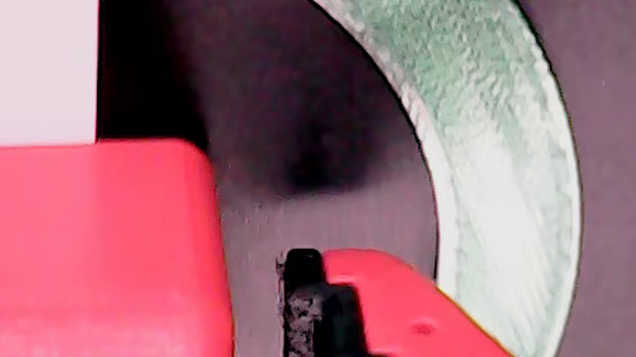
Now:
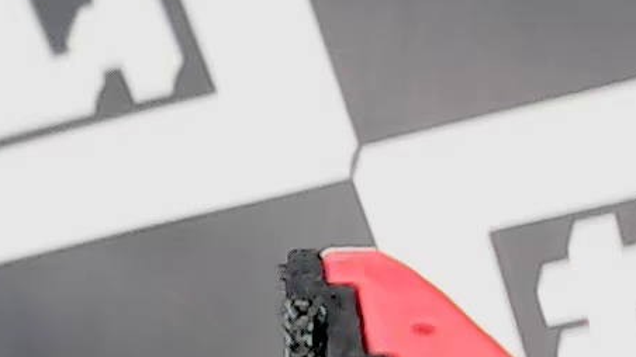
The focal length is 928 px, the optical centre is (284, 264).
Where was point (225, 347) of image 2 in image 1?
out of view
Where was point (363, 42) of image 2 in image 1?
out of view
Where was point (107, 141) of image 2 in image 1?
out of view
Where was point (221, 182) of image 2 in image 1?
out of view
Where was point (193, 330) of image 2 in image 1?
out of view
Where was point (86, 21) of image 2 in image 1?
out of view
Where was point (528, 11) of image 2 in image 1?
out of view
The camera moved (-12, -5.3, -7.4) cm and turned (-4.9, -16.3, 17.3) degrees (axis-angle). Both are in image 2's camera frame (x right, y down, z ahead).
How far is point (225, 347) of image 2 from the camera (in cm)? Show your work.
Same point in image 1: out of view, so can't triangulate
Depth ≈ 26.7 cm
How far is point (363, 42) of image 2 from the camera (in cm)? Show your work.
Same point in image 1: out of view, so can't triangulate
Depth ≈ 22.6 cm
